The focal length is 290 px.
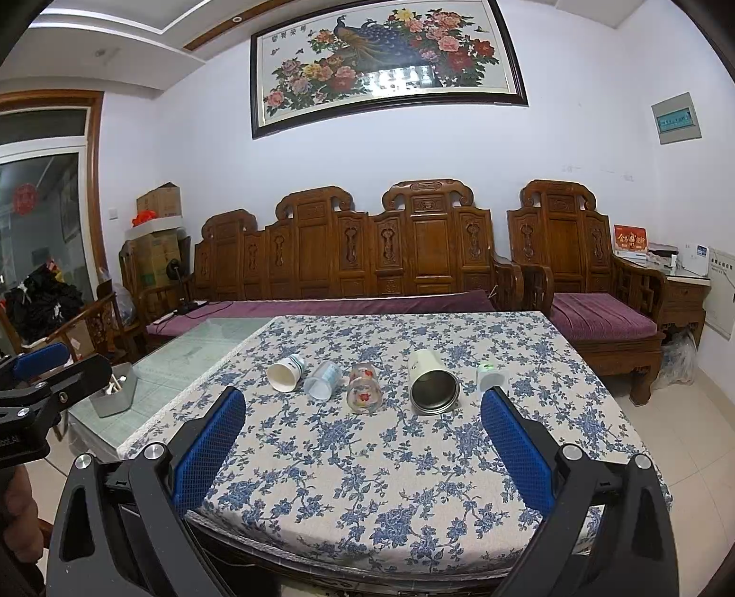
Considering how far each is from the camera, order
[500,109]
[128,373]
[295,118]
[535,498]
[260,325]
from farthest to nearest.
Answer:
1. [295,118]
2. [500,109]
3. [260,325]
4. [128,373]
5. [535,498]

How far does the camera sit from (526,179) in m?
1.42

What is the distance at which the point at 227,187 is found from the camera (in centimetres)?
187.6

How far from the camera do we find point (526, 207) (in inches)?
56.54

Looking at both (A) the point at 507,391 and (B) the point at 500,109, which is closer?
(A) the point at 507,391

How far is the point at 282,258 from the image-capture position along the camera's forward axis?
71.90 inches

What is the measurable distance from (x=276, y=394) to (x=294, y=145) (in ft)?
5.43

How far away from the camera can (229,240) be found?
6.312 feet

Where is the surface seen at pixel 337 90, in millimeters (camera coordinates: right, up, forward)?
(-185, 1332, 1514)

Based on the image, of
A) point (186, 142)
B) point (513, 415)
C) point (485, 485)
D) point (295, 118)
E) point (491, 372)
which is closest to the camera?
point (513, 415)

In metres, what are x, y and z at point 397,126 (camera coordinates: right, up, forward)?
(0.181, 1.028, 1.517)

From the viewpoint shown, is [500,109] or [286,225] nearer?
[500,109]

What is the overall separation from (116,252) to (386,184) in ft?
7.12

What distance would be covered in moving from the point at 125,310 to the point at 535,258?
2.64 metres

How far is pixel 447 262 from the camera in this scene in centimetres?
157.5

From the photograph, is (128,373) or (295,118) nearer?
(128,373)

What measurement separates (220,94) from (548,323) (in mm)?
2581

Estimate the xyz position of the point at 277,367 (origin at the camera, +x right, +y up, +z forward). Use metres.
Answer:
(-0.194, -0.148, 0.598)

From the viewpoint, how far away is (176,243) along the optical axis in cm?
192.0

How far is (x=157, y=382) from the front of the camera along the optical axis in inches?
25.89

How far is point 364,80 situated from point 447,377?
1.79 m

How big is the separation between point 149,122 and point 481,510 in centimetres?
338.1

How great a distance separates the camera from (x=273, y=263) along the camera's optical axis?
1.84 metres
